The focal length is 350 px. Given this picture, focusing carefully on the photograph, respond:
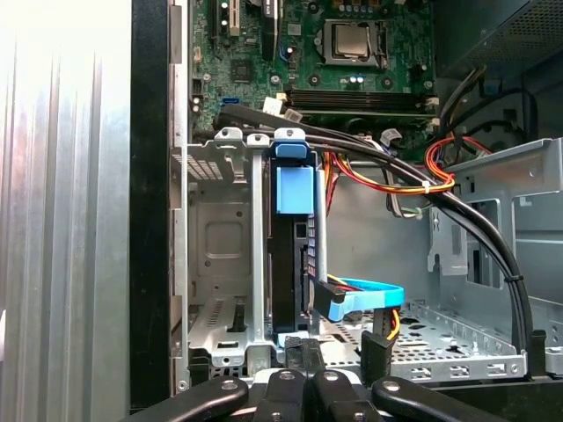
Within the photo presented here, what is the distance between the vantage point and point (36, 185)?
1.085 ft

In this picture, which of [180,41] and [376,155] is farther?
[376,155]

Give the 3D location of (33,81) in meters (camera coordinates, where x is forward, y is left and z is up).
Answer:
(0.336, 0.243, 0.131)

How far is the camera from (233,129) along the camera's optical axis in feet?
0.626

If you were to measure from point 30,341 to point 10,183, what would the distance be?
0.151 m

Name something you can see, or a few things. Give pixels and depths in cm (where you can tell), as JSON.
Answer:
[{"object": "light blue flat cable", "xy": [369, 293]}, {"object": "flat dark hard-drive disk", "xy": [286, 265], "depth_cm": 19.6}]

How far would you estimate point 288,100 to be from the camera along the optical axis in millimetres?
327

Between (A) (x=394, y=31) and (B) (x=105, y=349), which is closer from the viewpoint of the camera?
(B) (x=105, y=349)

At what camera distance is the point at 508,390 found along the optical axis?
18.5 cm

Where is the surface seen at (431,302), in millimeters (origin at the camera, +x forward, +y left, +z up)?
(358, -155, -90)

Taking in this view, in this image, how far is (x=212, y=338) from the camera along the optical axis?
207 mm

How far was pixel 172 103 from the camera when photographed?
178 mm

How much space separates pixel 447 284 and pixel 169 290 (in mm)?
277

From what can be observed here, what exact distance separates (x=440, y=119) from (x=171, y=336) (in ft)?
1.051

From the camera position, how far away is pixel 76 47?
1.124ft

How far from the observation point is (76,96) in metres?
0.340

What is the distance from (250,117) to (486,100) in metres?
0.239

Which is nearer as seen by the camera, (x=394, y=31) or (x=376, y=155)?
(x=376, y=155)
